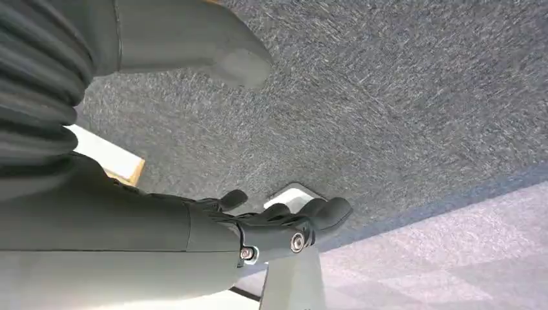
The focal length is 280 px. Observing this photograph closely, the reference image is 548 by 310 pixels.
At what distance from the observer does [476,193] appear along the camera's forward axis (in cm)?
98.8

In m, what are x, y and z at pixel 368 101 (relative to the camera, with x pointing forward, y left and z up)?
(0.816, -0.276, 0.164)

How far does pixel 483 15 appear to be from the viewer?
1.942ft

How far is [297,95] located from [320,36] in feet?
0.65

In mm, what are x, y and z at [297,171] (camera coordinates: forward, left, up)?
(1150, -95, -59)

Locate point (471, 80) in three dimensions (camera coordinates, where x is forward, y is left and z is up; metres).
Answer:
(0.698, -0.497, 0.194)

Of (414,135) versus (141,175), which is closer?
(414,135)

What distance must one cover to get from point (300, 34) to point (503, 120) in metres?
0.60

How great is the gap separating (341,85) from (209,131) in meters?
0.55

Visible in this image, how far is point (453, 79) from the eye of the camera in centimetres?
70.7

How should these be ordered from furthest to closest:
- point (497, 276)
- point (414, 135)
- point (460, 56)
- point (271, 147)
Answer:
point (497, 276), point (271, 147), point (414, 135), point (460, 56)

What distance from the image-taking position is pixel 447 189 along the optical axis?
100.9cm

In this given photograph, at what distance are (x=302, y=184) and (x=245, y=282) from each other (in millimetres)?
1923

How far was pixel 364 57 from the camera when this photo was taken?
722 mm

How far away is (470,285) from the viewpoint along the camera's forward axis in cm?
155.1

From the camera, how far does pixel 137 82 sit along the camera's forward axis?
99.0cm

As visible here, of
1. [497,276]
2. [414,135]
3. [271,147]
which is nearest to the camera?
[414,135]

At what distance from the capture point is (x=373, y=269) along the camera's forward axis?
169.0 cm

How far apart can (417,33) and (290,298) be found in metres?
0.94

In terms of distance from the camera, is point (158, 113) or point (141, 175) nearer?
point (158, 113)

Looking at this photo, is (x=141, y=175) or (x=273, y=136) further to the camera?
(x=141, y=175)

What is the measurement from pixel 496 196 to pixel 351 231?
637 millimetres

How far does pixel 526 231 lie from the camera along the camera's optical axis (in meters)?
1.08
